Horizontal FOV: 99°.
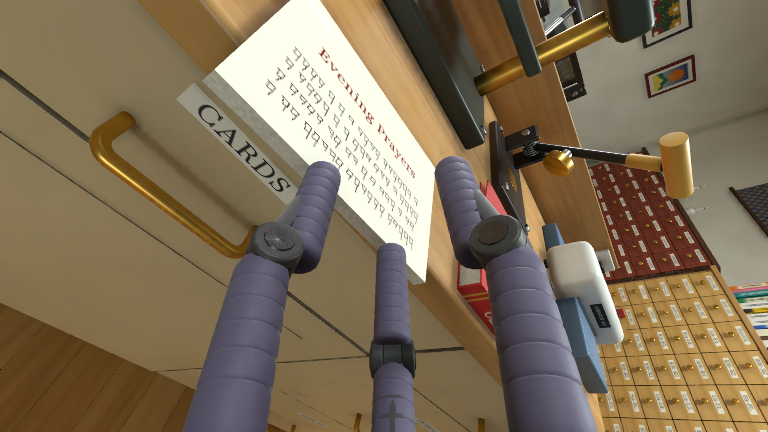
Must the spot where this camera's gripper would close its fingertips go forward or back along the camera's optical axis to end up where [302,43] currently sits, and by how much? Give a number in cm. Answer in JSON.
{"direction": "forward", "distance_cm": 3.1}

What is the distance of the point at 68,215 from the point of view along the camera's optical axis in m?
0.30

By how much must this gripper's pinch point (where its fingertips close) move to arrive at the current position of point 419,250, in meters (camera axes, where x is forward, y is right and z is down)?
(0.071, 0.020, 0.020)

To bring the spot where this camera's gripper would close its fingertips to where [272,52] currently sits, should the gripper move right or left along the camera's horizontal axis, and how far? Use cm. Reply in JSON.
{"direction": "left", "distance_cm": 5.0}

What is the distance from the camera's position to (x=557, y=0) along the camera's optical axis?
2.36 metres

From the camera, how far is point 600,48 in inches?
99.25

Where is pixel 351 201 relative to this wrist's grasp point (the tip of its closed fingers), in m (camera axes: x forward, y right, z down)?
(0.028, -0.017, -0.008)

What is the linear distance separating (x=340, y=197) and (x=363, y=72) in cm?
9.9

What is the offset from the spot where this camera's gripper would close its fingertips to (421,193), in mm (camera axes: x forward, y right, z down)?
(98, 24, -17)

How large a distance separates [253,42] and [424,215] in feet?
0.46

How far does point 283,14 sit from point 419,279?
0.15m

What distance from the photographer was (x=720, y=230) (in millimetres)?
2196

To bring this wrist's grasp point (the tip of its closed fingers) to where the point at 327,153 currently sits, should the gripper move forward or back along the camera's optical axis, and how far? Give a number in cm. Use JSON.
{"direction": "forward", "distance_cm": 2.3}

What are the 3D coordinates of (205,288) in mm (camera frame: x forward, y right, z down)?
(353, -192, 78)

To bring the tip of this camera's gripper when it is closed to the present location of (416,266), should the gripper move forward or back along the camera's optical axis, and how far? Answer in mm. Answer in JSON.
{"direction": "forward", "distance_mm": 63}

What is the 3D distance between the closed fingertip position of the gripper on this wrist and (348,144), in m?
0.06

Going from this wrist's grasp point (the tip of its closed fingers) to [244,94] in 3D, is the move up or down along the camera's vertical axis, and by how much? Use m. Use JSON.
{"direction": "up", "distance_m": 0.046}

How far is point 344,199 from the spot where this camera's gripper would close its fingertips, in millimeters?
32

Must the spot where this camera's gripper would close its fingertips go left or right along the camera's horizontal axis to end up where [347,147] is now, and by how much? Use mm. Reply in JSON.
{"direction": "left", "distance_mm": 21}

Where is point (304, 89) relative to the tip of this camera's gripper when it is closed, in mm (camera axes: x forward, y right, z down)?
(22, -39, -60)
